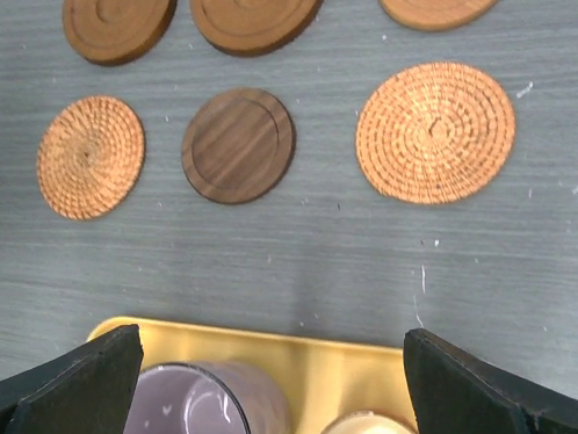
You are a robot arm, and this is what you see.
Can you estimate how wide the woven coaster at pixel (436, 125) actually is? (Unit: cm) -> I'd put it at 9.8 cm.
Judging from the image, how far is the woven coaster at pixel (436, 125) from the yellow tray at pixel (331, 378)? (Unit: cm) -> Roughly 17.9 cm in a straight line.
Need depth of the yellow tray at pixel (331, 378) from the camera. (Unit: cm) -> 29.9 cm from the camera.
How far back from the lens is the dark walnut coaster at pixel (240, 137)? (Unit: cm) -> The depth is 33.7 cm.
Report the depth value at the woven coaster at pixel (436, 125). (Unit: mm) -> It's roughly 296 mm from the lens.
